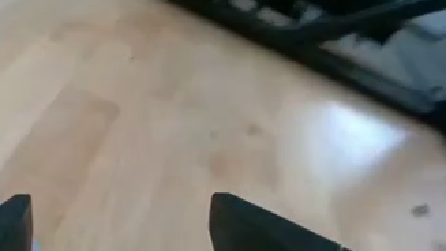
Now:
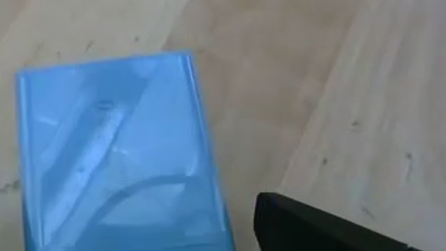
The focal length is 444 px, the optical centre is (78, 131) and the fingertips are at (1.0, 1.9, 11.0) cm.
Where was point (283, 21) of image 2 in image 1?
[49, 181]
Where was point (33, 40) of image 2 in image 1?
out of view
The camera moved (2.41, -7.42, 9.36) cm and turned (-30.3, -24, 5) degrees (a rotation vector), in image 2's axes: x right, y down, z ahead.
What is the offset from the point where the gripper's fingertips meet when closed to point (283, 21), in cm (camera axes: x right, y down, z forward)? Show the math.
Same point in image 1: (49, 181)
Lens distortion: small
With the camera's turn undone = (49, 181) rotated by (30.3, 24, -5) degrees = (246, -81)
Shift in y = -81 − 21 = -102 px
Pixels from centre = -81 − 131 = -212 px
Depth = (focal length × move down − pixels from centre × move ahead) / shift = (444 × (-7.42) − (-212) × 9.36) / (-102) = (-3294.48 − (-1984.32)) / (-102) = -1310.16 / (-102) = 12.8 cm
Right of the camera = (x − centre x) × depth / focal length = (283 − 78) × 12.8 / 444 = 5.9 cm
Down from the camera = (y − centre y) × depth / focal length = (21 − 131) × 12.8 / 444 = -3.2 cm
Offset = (right, down, depth) − fingertips = (5.9, -3.2, 12.8) − (1.0, 1.9, 11.0) = (4.9, -5.1, 1.8) cm
Would closing now pinch that exact spot? no
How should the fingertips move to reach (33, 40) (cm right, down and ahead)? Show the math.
Same point in image 1: out of view, so can't triangulate
Estimated depth ≈ 13.7 cm
Right of the camera = (x − centre x) × depth / focal length = (33 − 78) × 13.7 / 444 = -1.4 cm
Down from the camera = (y − centre y) × depth / focal length = (40 − 131) × 13.7 / 444 = -2.8 cm
Offset = (right, down, depth) − fingertips = (-1.4, -2.8, 13.7) − (1.0, 1.9, 11.0) = (-2.4, -4.7, 2.7) cm
Would closing now pinch that exact spot? no
